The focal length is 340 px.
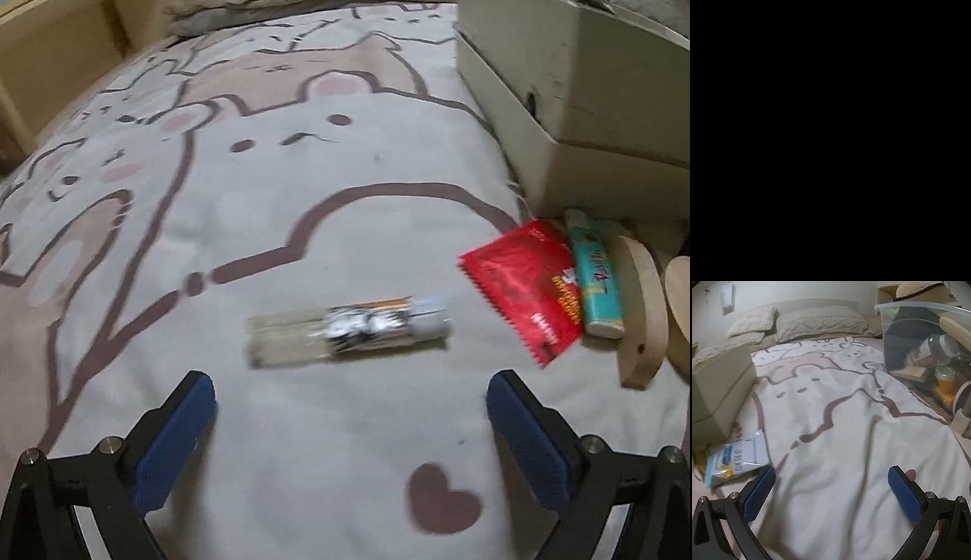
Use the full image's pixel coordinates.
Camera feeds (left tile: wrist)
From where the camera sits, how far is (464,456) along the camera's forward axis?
9.5cm

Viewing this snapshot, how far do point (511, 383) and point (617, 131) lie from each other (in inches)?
5.23

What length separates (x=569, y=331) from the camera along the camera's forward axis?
0.380 feet

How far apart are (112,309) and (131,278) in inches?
0.81

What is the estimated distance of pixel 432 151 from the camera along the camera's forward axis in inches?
8.12

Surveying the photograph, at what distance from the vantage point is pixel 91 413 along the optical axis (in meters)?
0.112

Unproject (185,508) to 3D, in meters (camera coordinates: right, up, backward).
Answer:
(-0.058, -0.083, -0.089)

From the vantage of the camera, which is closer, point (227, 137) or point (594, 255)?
point (594, 255)

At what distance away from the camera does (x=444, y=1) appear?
0.566 metres

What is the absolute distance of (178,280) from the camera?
156 millimetres

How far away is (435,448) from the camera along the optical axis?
0.098m

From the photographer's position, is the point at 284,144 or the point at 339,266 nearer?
the point at 339,266

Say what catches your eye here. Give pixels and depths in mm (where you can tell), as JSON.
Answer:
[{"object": "wooden shelf", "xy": [41, 43]}, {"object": "red packet", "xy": [526, 288], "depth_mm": 131}, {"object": "teal tube", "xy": [597, 281], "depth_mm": 117}, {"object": "beige cardboard box", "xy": [597, 87], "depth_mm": 96}, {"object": "silver label", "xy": [348, 330], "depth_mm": 127}]

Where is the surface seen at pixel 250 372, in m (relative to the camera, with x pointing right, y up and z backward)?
(-0.037, -0.036, -0.123)

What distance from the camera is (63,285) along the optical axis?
162 mm

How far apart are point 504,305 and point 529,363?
28 millimetres

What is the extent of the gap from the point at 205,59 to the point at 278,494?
63.0 cm

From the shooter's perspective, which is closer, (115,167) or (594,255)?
(594,255)
